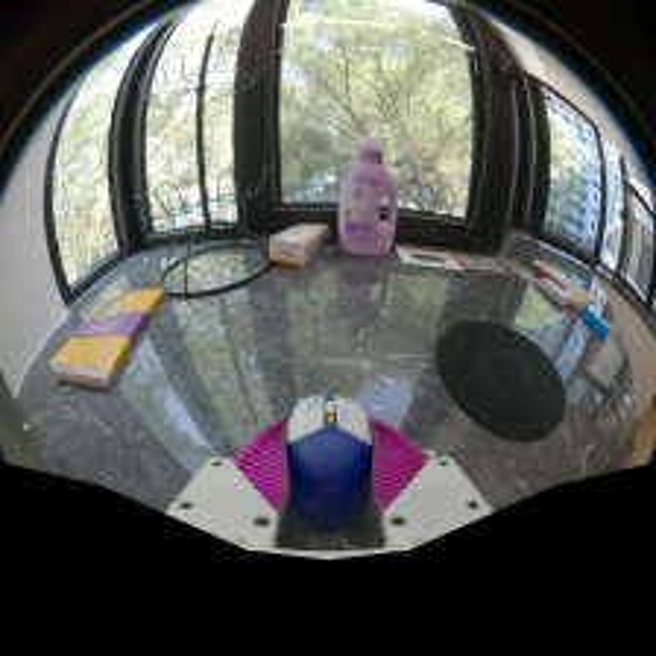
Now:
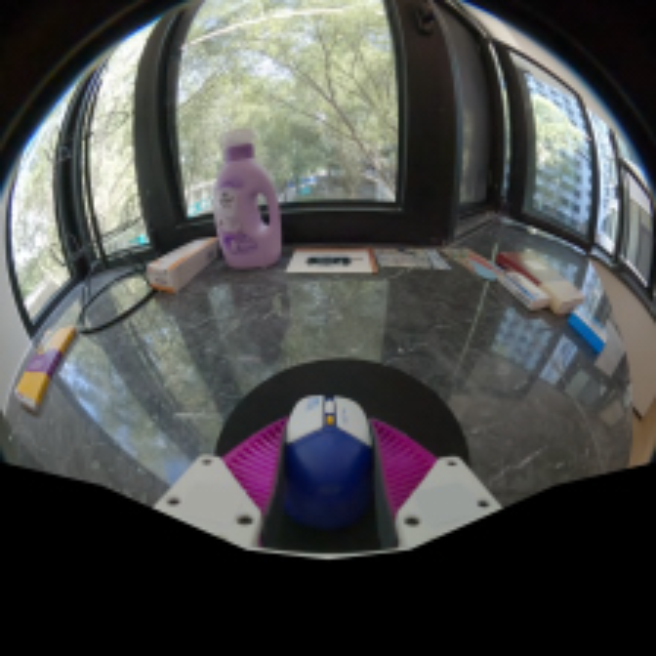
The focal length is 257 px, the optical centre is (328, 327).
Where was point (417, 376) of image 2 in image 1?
[520, 333]
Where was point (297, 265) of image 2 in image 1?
[406, 257]
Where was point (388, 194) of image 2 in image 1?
[459, 211]
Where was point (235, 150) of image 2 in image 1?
[370, 153]
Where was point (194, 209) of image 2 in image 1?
[292, 196]
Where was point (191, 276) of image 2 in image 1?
[311, 256]
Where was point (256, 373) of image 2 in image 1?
[433, 328]
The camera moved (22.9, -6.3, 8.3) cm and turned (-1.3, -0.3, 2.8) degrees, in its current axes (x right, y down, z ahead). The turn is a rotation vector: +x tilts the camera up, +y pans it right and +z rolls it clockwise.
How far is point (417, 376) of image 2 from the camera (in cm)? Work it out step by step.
In image 1: (520, 333)
Lens distortion: too large to triangulate
Estimated depth ≈ 25.2 cm
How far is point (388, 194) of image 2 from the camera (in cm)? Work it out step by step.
In image 1: (459, 211)
Lens distortion: too large to triangulate
Estimated depth ≈ 52.2 cm
